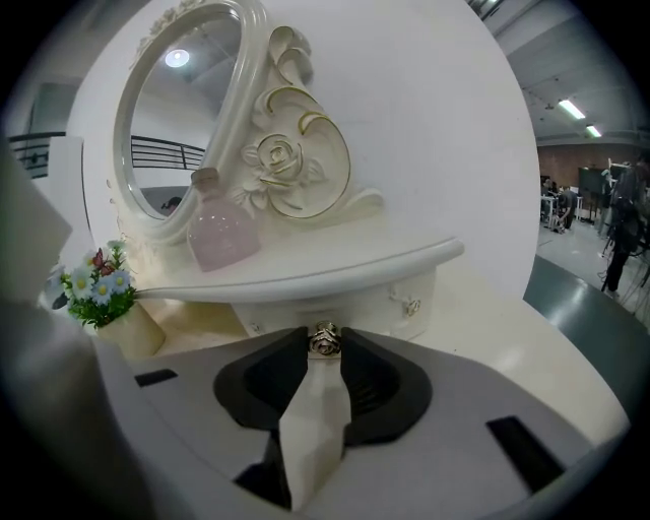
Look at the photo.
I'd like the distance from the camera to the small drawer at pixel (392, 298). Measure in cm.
10.1 cm.
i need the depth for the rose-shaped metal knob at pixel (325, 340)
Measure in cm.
9.7 cm.
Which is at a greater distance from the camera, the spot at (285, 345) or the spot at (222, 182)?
The spot at (222, 182).
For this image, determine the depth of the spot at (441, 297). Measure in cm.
14.6 cm.
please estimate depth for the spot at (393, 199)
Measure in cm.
17.6 cm.
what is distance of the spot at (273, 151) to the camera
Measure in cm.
15.8 cm.
